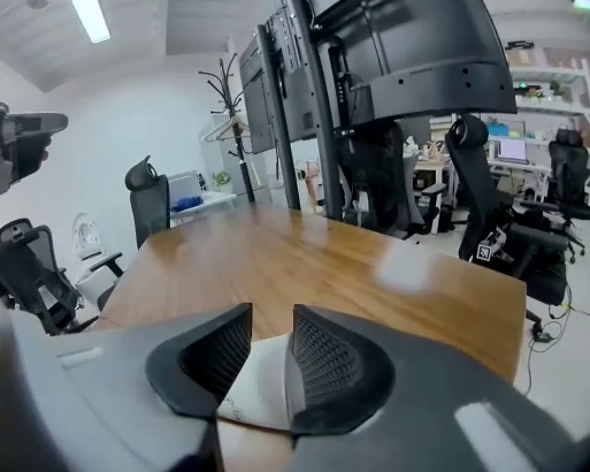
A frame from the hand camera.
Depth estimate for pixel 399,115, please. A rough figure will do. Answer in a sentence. That's 33 cm.
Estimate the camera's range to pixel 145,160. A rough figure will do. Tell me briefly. 70 cm from the camera.
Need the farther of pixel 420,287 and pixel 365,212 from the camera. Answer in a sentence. Pixel 365,212 is more distant.
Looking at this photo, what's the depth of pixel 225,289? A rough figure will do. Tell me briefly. 26 cm, roughly.
